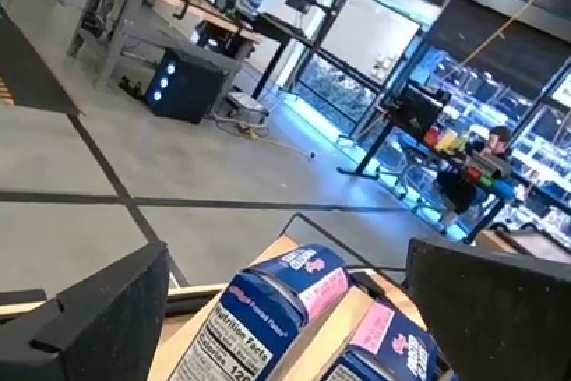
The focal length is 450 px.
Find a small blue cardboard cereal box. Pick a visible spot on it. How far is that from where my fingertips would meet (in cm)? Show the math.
Where the fingertips would meet: pixel (288, 260), depth ~ 11.0 cm
Small blue cardboard cereal box: pixel (279, 292), depth ~ 20.9 cm
Ahead = object depth - fingertip depth = 20.9 - 11.0 = 9.9 cm
Right of the fingertips ~ 0.5 cm
Down from the fingertips ~ 3.2 cm
Total distance = sqrt(ahead**2 + right**2 + down**2) = sqrt(9.9**2 + 0.5**2 + 3.2**2) = 10.4 cm
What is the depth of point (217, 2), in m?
3.048
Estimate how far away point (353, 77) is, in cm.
398.6
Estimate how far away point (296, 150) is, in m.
3.747
